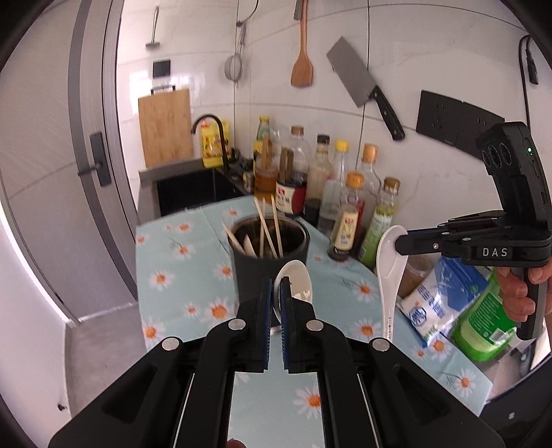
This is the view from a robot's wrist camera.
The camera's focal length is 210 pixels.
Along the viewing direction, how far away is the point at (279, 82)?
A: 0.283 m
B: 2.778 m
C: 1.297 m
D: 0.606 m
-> D
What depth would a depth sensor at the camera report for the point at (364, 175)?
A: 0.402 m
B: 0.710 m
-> A
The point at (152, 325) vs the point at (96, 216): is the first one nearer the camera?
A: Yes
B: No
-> A
